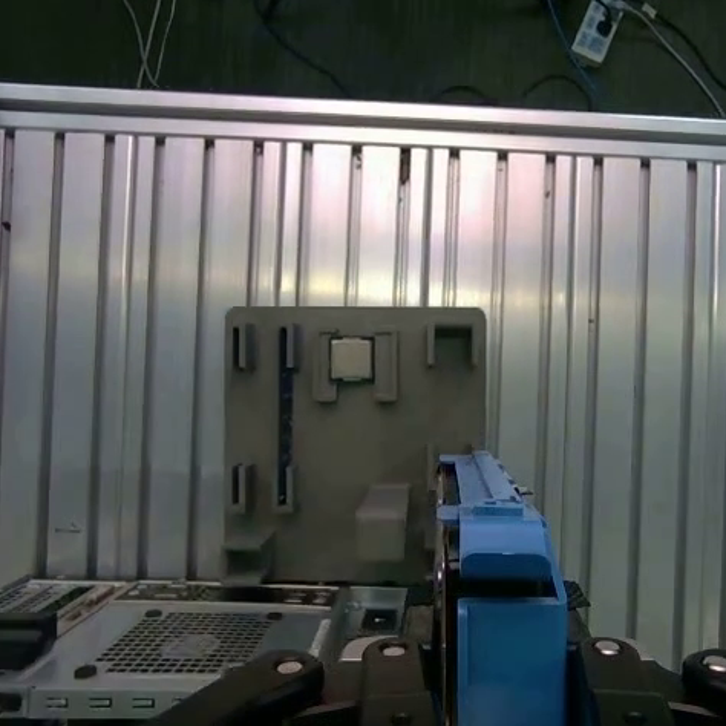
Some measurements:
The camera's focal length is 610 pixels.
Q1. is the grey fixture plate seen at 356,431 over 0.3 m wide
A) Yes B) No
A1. B

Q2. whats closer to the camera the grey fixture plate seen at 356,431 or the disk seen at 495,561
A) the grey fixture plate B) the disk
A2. B

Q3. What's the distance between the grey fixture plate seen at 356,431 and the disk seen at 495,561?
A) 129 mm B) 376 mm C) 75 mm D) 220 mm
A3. B

